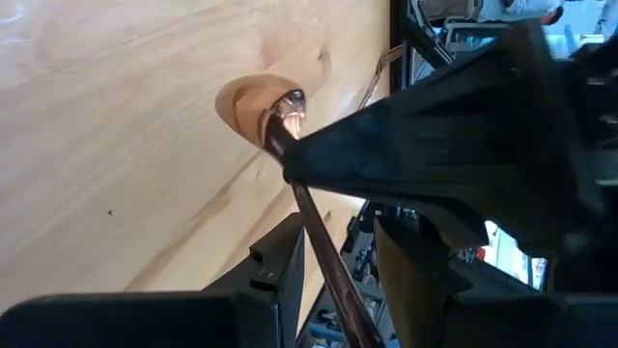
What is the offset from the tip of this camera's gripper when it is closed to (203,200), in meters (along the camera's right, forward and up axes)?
(-0.075, 0.078, 0.005)

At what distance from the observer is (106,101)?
0.416ft

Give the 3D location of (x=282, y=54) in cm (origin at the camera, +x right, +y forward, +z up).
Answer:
(-2.1, 22.7, 8.9)

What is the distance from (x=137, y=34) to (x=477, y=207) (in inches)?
5.83

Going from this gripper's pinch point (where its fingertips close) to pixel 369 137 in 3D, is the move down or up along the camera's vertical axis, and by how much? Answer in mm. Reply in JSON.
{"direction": "up", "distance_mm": 32}

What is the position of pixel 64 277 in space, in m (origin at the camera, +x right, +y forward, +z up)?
(-0.101, 0.126, -0.041)

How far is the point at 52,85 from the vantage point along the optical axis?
110mm

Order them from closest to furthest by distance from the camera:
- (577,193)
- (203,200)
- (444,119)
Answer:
(577,193) → (444,119) → (203,200)

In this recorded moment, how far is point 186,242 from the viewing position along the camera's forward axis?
0.182 meters

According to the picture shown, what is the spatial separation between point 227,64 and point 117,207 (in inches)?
3.85

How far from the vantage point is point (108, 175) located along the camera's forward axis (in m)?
0.134

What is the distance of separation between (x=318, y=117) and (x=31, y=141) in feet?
0.724

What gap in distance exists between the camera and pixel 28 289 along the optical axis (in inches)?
4.56

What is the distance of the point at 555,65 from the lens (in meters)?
0.083

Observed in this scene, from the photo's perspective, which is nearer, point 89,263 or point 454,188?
point 454,188

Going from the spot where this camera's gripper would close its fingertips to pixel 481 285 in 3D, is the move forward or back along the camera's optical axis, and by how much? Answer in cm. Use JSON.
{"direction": "back", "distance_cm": 5.0}

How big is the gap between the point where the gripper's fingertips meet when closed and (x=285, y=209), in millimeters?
172

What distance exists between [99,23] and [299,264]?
11.8 centimetres

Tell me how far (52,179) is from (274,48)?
0.154 m

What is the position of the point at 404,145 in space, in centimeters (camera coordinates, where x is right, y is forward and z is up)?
(2.9, 9.8, 1.0)

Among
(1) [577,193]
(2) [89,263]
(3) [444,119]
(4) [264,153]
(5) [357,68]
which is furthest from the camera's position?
(5) [357,68]

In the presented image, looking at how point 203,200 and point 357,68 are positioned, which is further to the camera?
point 357,68

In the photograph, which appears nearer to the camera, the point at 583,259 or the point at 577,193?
the point at 577,193

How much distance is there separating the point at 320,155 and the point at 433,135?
0.118 ft

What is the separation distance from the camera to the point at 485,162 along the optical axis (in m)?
0.090

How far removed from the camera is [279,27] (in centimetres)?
21.8

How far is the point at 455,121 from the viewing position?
9.7 centimetres
